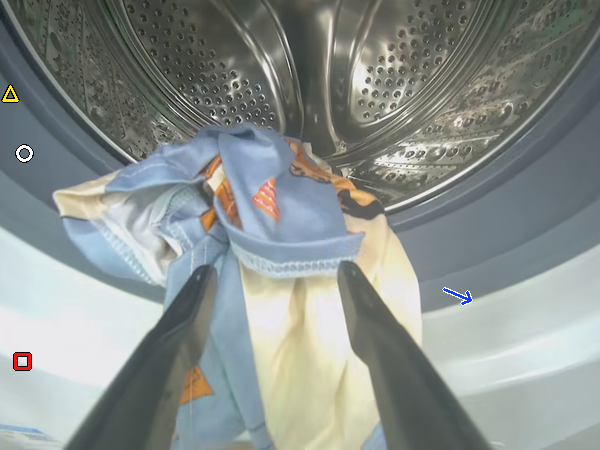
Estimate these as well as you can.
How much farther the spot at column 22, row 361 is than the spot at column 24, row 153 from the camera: 1.6 inches.
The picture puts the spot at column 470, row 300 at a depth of 6.2 inches.
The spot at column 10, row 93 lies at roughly 5.6 inches from the camera.
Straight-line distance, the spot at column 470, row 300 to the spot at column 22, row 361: 10.7 inches.
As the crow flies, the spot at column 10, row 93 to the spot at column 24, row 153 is 1.2 inches.
